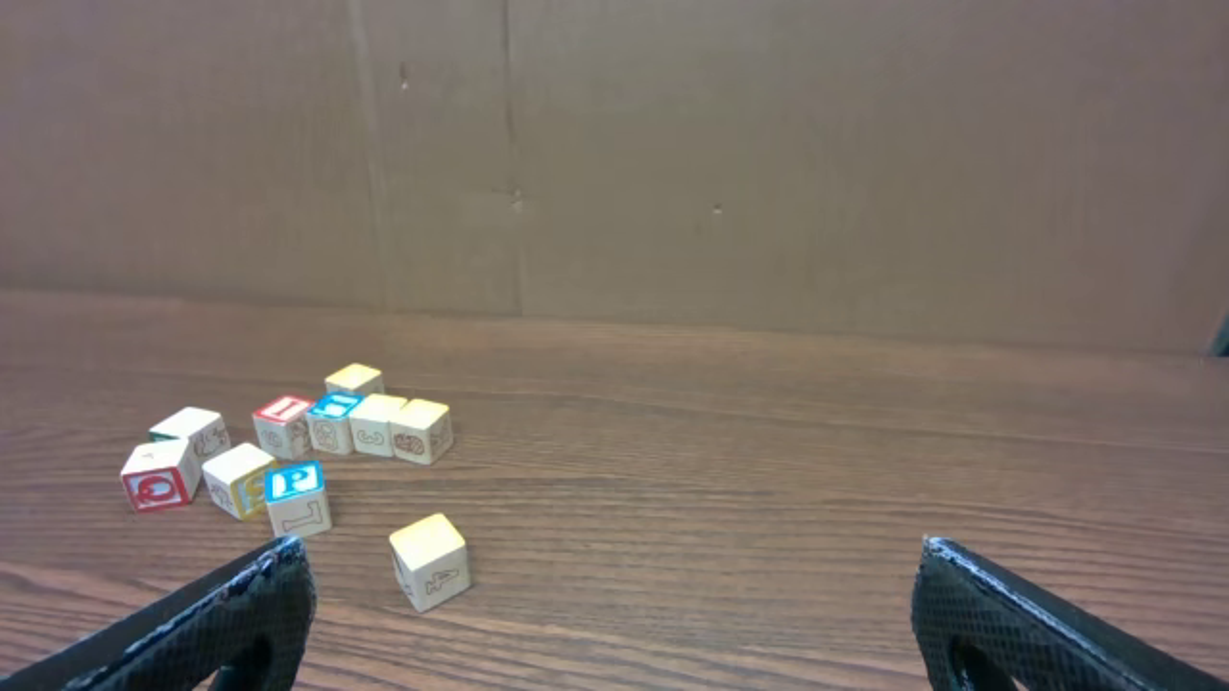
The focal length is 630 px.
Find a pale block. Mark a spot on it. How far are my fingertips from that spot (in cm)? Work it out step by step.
Where the fingertips would meet: pixel (607, 571), depth ≈ 9.5 cm
Pale block: pixel (296, 496), depth ≈ 34.6 cm
Ahead = object depth − fingertip depth = 34.6 − 9.5 = 25.1 cm
Right of the fingertips ≈ -17.4 cm
Down from the fingertips ≈ 5.1 cm
Straight-line distance = √(ahead² + right² + down²) = √(25.1² + (-17.4)² + 5.1²) = 31.0 cm
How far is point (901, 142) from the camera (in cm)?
52.7
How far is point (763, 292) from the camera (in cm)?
60.0
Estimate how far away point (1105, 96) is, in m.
0.495
